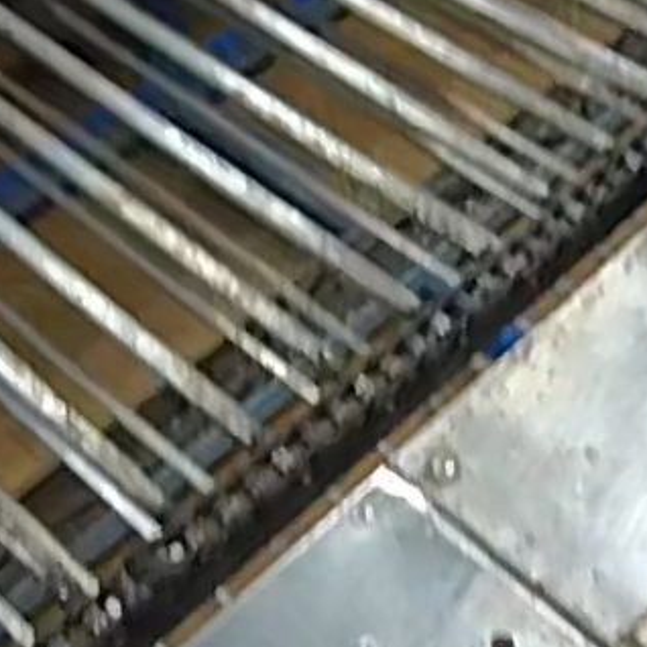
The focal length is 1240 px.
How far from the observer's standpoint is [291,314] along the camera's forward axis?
0.642m

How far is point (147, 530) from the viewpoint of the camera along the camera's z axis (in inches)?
21.98

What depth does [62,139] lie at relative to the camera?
0.736m

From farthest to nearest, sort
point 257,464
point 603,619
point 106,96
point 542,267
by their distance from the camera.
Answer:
point 106,96 → point 542,267 → point 257,464 → point 603,619

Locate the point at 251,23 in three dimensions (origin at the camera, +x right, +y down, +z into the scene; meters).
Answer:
(-0.047, -0.195, 0.799)

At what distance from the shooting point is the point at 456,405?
586mm

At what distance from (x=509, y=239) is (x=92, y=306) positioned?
0.746 ft

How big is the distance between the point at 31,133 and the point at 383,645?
0.394 metres

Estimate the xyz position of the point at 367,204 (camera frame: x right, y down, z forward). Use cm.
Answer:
(2.4, -6.7, 69.0)

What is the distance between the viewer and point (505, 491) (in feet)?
1.827

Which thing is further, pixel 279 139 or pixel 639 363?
pixel 279 139

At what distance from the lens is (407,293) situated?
25.51 inches

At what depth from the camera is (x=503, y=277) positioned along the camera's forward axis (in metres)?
0.657

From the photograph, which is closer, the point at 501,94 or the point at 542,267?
the point at 542,267

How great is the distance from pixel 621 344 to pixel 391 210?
152 millimetres

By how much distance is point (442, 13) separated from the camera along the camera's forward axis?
81.0 centimetres

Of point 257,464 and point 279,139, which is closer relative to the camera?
point 257,464

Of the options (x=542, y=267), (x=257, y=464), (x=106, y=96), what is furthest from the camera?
(x=106, y=96)

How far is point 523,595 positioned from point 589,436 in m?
0.091

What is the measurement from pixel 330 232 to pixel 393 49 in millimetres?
166

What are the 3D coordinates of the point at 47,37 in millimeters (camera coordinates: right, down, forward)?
(-176, -183, 790)

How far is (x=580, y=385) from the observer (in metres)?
0.594

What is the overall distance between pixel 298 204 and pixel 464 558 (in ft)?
0.795
